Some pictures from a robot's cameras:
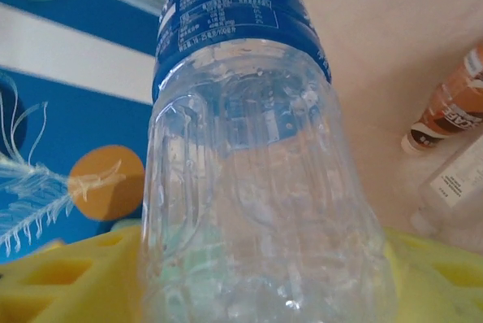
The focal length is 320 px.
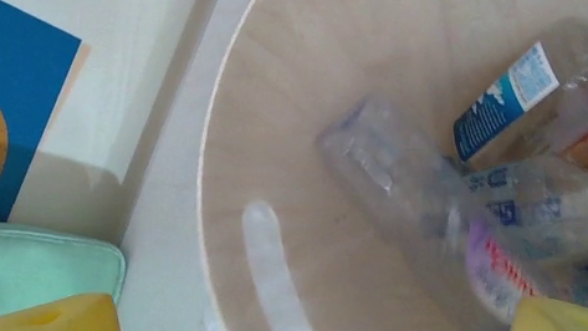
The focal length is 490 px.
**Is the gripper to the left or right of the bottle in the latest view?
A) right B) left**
B) left

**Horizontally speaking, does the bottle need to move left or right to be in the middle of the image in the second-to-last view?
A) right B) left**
B) left

